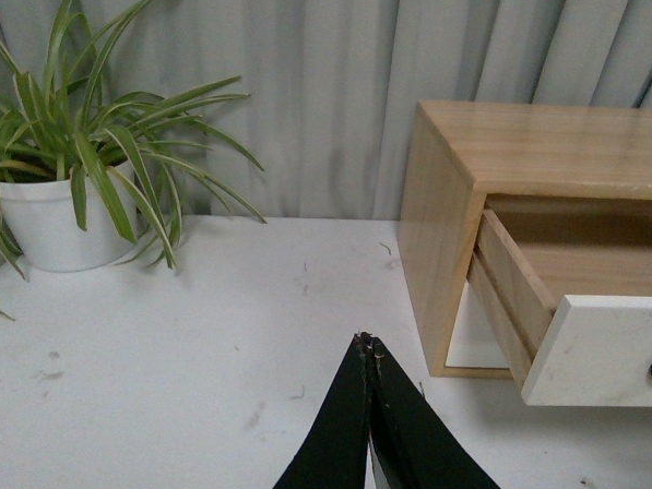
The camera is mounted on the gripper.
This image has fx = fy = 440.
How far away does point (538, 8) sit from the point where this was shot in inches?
20.9
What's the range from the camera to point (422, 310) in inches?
18.8
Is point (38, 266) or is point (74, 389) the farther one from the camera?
point (38, 266)
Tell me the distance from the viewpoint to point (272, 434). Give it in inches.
14.7
